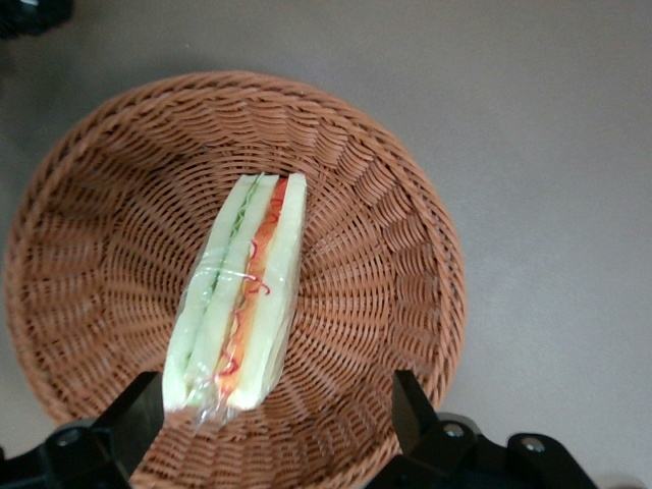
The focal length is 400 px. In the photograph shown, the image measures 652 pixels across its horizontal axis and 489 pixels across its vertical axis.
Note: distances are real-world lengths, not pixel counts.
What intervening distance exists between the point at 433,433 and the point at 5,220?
13.15 inches

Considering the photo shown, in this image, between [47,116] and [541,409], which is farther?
[541,409]

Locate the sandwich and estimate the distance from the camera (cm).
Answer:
[245, 295], 20.6 cm

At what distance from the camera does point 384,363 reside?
0.969ft

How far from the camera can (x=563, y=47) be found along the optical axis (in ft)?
0.90

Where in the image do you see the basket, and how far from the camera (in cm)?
[92, 204], 26.3 cm

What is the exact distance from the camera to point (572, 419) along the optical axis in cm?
32.6

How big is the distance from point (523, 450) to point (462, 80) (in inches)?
9.91

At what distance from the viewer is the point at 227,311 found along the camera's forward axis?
0.20 metres

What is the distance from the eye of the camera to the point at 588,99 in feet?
0.92

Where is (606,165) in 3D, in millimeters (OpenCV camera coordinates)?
(205, -62, 289)

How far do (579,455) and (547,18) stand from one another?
345 mm

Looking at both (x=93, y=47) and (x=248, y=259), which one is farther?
(x=93, y=47)

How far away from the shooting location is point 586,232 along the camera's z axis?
0.30 m

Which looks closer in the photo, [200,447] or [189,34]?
[189,34]

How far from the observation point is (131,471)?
4.87 inches

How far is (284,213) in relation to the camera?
0.782ft

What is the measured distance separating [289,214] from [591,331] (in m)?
0.26

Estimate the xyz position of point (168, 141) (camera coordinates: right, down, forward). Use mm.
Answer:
(-104, -71, 256)
